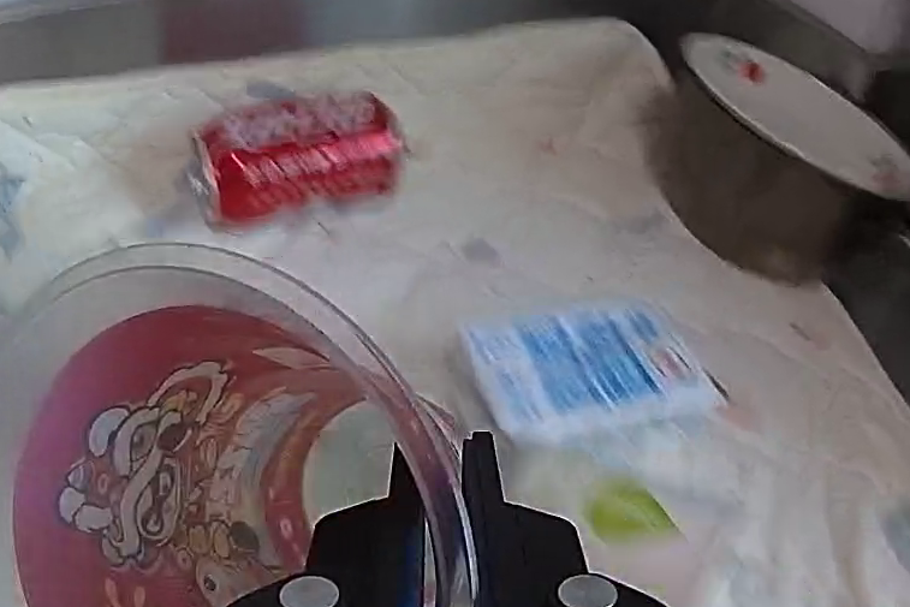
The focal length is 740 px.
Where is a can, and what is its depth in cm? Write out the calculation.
Position in the image: (298, 160)
Endpoints: (201, 174), (398, 128)
Apparent span = √((398 - 201)² + (174 - 128)²) = 202 px
True span ≈ 11.2 cm
Distance from the camera = focal length × true span / apparent span = 740 × 11.2 / 202 = 41.0 cm
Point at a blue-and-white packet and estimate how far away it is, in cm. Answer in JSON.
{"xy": [587, 370], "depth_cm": 31.6}
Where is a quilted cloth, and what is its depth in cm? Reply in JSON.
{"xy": [737, 569], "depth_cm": 29.2}
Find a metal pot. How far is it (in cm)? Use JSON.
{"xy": [785, 172], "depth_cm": 39.9}
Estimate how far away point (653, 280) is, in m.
0.433
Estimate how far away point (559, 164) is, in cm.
51.4
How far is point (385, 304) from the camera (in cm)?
39.1
